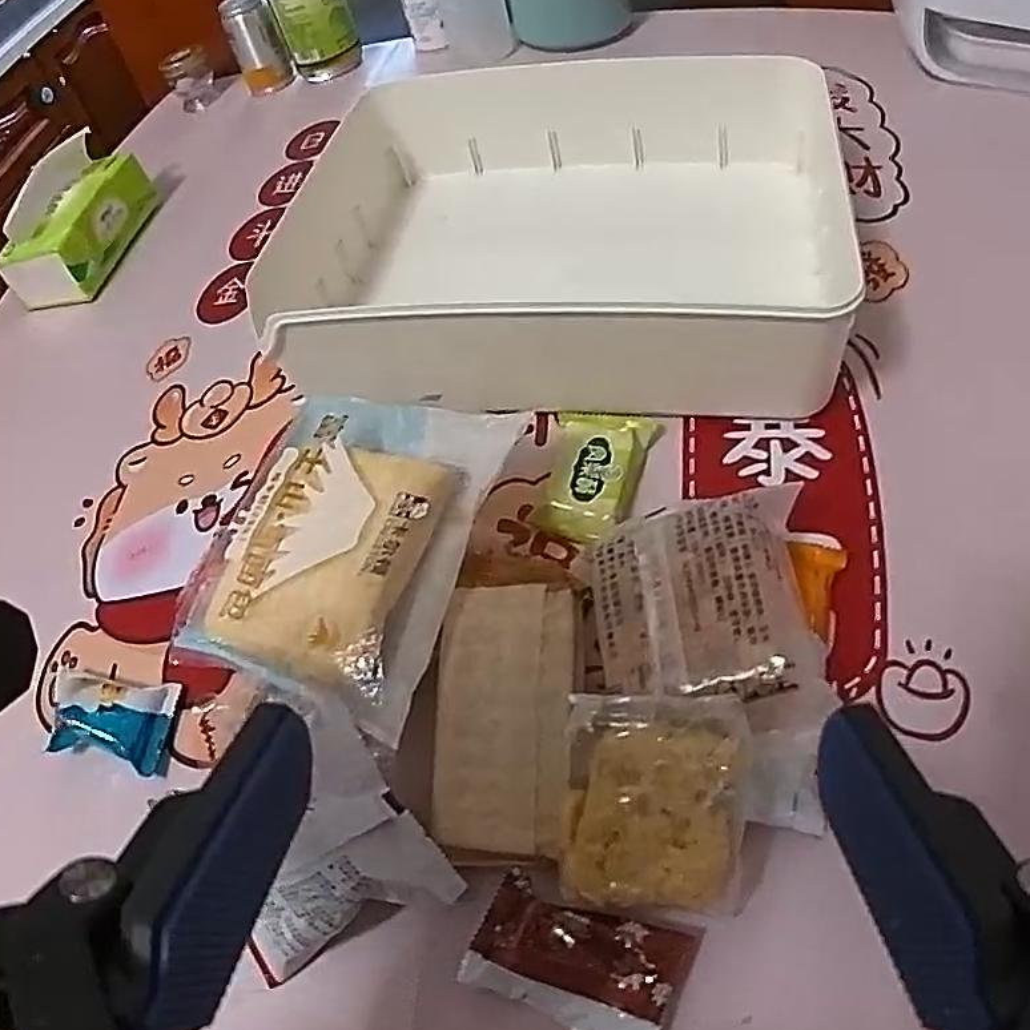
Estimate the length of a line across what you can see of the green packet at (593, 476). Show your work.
Physical span ≈ 4.0 cm
Opposite edges: (554, 468), (635, 486)
Span in pixels = √((635 - 554)² + (486 - 468)²) = 83 px
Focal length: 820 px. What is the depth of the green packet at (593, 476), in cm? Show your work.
Depth = focal length × physical span / span in pixels = 820 × 4.0 / 83 = 39.5 cm
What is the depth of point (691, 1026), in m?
0.258
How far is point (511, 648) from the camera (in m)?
0.320
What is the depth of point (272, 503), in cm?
35.1
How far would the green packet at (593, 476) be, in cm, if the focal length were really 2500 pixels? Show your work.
Depth = focal length × physical span / span in pixels = 2500 × 4.0 / 83 = 120.5 cm
